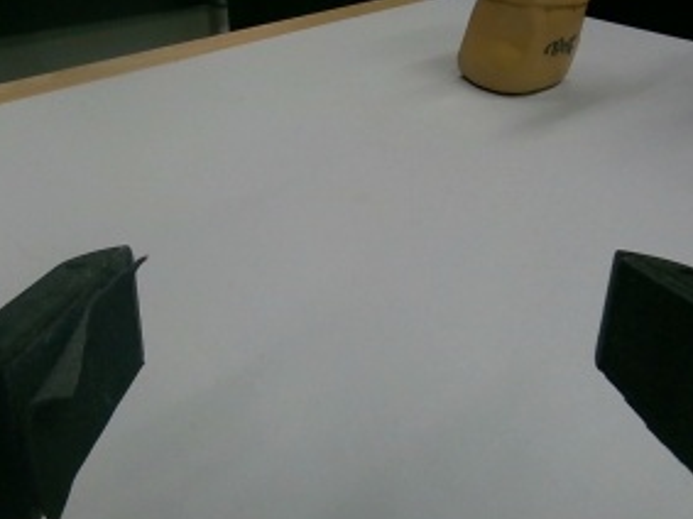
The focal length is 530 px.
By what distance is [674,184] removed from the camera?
296 mm

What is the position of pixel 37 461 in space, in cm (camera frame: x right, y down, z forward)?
(-3.7, 2.4, 6.2)

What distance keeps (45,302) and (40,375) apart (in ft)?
0.038

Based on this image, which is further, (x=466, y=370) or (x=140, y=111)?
(x=140, y=111)

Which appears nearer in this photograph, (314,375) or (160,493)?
(160,493)

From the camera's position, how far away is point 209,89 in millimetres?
376

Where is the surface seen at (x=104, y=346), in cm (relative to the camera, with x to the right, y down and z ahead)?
(-3.6, 1.3, 7.7)

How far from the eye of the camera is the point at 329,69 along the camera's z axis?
413 millimetres

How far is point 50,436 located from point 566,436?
0.505ft

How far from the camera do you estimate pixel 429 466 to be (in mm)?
161

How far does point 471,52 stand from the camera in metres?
0.377

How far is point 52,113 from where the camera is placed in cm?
33.6

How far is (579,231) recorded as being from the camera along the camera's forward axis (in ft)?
0.849

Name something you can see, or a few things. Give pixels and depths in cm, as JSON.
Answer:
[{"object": "cup", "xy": [525, 33], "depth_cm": 35.1}]

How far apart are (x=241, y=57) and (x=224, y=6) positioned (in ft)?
4.638

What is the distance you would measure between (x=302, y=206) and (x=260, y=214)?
0.021 meters

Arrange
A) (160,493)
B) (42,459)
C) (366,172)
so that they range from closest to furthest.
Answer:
(42,459), (160,493), (366,172)

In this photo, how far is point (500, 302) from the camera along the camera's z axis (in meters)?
0.217
